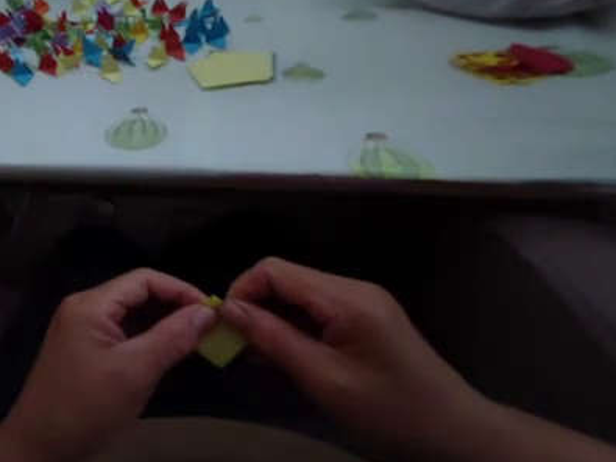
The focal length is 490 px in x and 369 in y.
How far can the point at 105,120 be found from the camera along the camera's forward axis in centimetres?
45.5

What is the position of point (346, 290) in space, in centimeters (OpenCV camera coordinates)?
(1.3, 3.4, 27.2)

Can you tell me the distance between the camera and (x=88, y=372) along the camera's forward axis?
240 millimetres

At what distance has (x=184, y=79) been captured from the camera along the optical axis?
1.712ft

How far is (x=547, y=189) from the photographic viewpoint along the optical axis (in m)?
0.47

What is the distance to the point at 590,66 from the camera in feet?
1.98

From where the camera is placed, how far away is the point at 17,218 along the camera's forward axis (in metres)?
1.10

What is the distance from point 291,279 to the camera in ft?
0.90

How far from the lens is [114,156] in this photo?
0.43 m

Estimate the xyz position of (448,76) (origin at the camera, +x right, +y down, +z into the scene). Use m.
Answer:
(0.144, -0.211, 0.572)

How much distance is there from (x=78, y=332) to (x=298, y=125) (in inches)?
13.16

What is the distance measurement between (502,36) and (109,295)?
59.3 cm

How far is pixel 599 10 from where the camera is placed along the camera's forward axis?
67.0cm

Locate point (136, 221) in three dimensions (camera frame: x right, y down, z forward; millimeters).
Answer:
(-361, -4, 1110)
